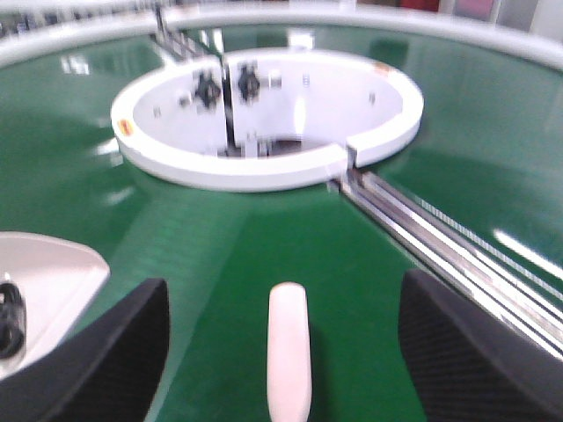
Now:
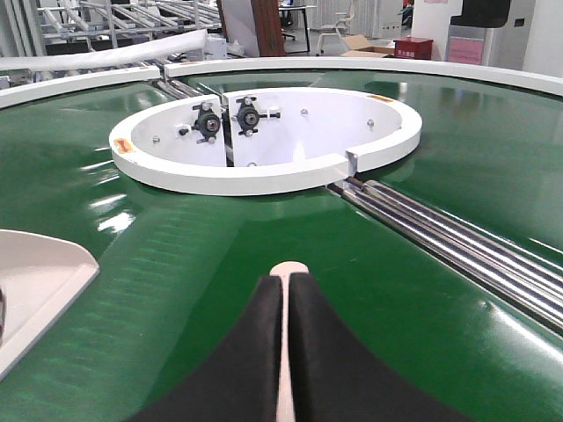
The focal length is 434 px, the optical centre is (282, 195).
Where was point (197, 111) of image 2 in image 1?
[197, 80]
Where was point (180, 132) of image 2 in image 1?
[181, 101]
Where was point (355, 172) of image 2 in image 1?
[354, 167]
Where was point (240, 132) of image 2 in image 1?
[241, 100]
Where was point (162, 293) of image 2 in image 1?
[170, 300]
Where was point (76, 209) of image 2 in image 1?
[83, 200]
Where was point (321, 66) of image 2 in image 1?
[323, 22]
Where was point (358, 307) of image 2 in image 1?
[350, 321]
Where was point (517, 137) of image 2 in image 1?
[517, 124]
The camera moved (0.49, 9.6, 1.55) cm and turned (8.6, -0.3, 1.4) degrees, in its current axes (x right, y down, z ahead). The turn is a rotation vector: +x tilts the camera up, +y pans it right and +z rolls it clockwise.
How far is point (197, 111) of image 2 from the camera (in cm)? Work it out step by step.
In image 1: (197, 80)
Lens distortion: small
With the camera's turn undone = (197, 80) rotated by (-8.6, 0.3, -1.4) degrees = (200, 150)
Disparity in y = 150 - 111 = 39 px
Pixels from centre = 150 - 195 = -45 px
Depth = (focal length * move down - pixels from centre * move ahead) / disparity = (434 * 9.6 - (-45) * 1.55) / 39 = (4166.4 - (-69.75)) / 39 = 4236.15 / 39 = 108.6 cm
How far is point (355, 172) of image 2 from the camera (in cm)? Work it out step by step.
In image 1: (354, 167)
Lens distortion: small
With the camera's turn undone = (354, 167) rotated by (-8.6, 0.3, -1.4) degrees = (357, 230)
Disparity in y = 230 - 172 = 58 px
Pixels from centre = 230 - 195 = 35 px
Depth = (focal length * move down - pixels from centre * move ahead) / disparity = (434 * 9.6 - 35 * 1.55) / 58 = (4166.4 - 54.25) / 58 = 4112.15 / 58 = 70.9 cm
